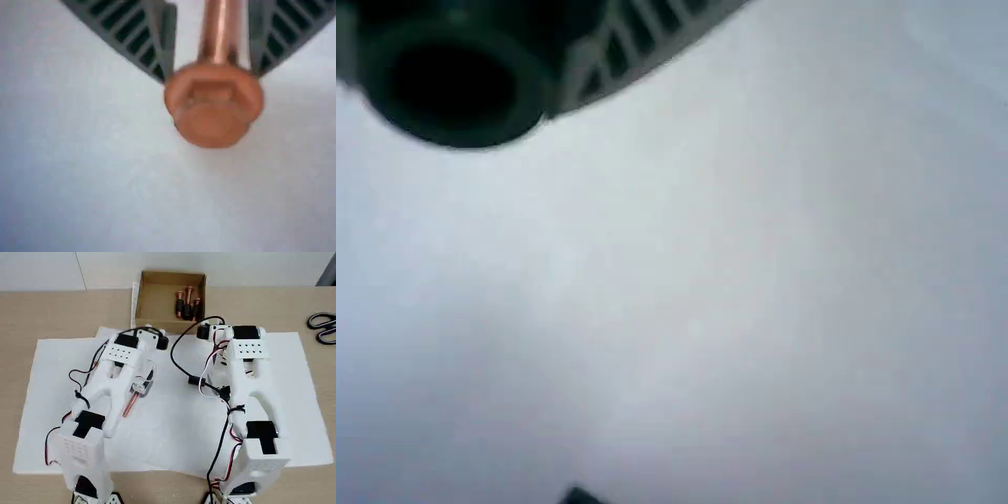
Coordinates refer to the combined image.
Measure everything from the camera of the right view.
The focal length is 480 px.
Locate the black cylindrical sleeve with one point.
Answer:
(452,91)

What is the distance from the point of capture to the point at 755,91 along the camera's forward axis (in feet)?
0.50

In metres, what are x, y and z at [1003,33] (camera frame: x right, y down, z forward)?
(0.100, -0.063, 0.141)

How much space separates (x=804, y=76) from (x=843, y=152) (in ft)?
0.10

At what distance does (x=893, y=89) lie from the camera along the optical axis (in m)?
0.15

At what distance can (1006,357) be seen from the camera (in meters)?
0.20

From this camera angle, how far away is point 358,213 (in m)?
0.19

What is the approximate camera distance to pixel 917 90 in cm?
15.0

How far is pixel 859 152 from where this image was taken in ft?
0.53

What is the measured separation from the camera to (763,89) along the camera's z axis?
0.15m

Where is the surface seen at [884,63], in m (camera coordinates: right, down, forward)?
(0.067, -0.056, 0.147)

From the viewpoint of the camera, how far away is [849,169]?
0.17 m

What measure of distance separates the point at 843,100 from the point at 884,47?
18mm
